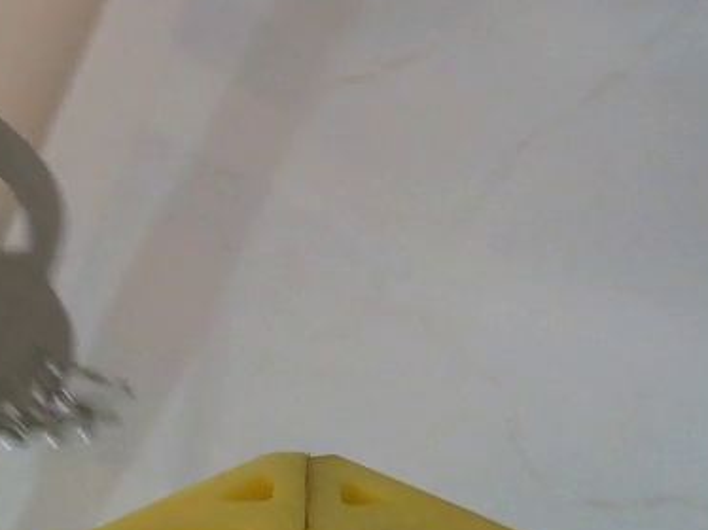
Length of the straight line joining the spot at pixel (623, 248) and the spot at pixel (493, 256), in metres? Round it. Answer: 0.06 metres
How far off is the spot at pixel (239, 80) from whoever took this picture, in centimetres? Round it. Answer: 54 centimetres
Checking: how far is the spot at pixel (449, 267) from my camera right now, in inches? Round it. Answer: 14 inches
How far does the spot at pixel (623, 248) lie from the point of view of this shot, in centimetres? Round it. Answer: 31 centimetres
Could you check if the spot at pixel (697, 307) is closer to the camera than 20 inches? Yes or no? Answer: yes
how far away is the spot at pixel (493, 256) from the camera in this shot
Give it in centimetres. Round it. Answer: 34 centimetres
